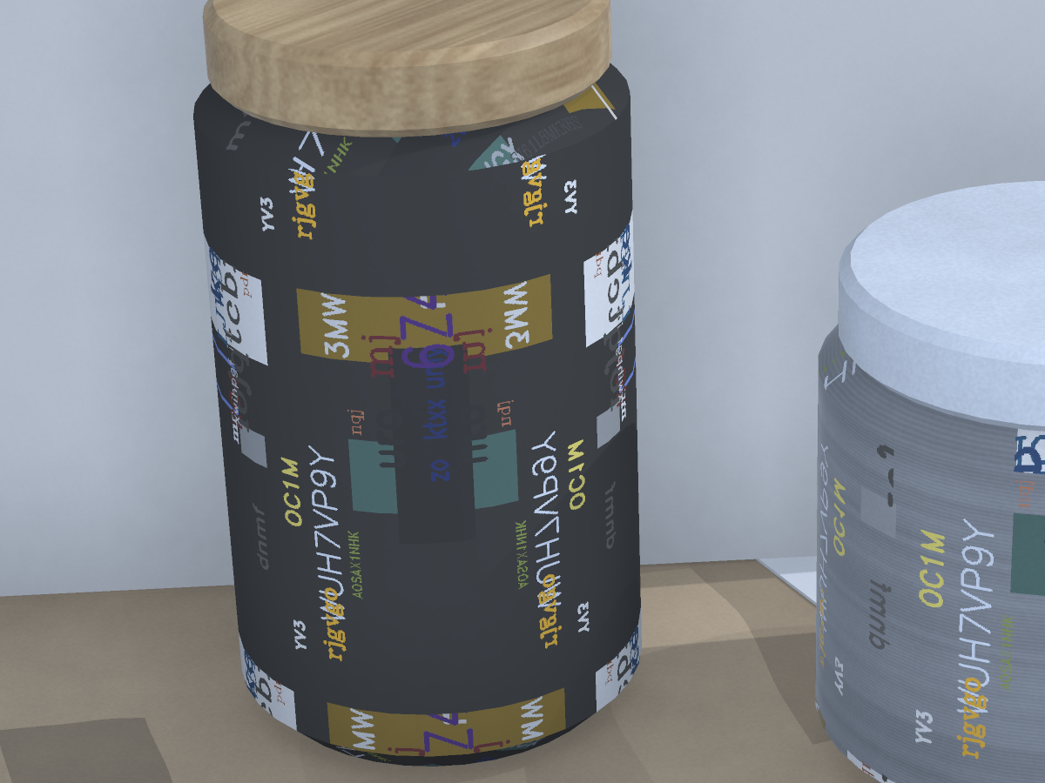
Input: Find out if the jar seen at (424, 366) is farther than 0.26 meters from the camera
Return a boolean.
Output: True
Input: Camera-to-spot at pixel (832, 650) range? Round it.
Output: ~0.53 meters
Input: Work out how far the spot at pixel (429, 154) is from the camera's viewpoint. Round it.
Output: ~0.49 meters
